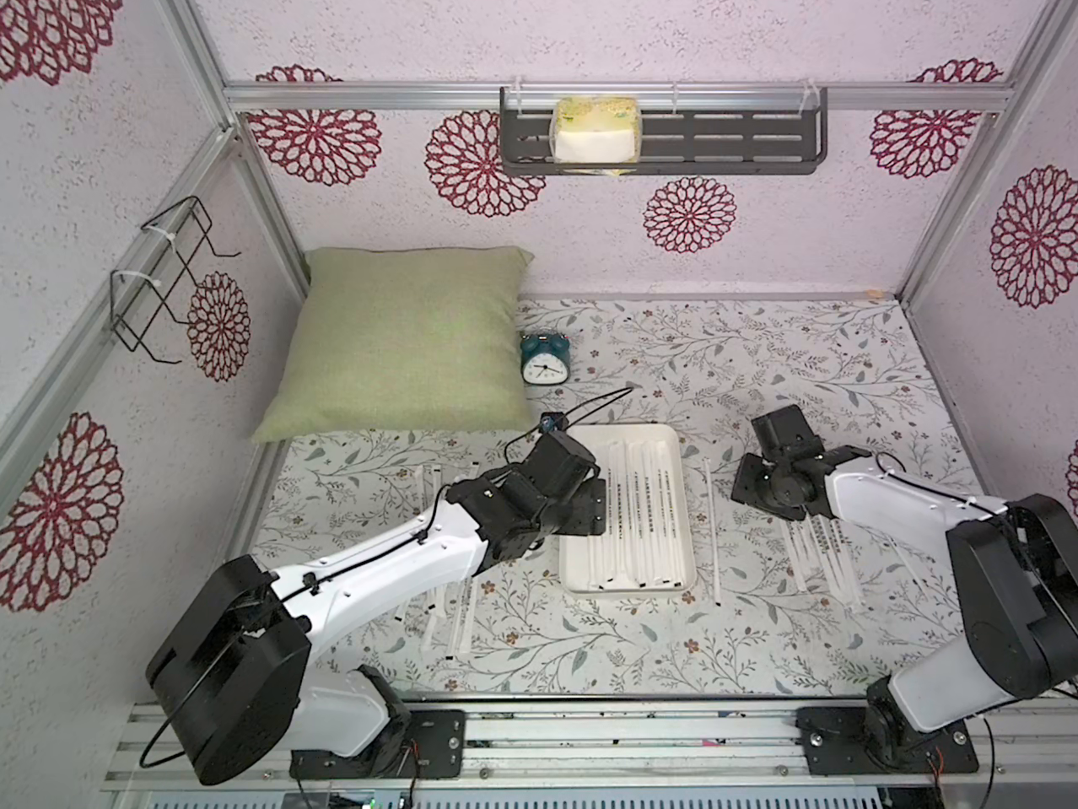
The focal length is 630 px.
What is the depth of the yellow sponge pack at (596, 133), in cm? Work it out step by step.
True size ≈ 11.4 cm
Edges: (596, 93), (596, 173)
Apparent size = 173 - 93 = 80 px
Distance = focal length × true size / apparent size = 630 × 11.4 / 80 = 89.8 cm
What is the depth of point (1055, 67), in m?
0.895
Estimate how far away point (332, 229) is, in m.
1.151
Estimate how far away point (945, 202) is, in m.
1.114
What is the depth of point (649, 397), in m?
1.092
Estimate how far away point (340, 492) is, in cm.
97.3
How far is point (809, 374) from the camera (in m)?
1.129
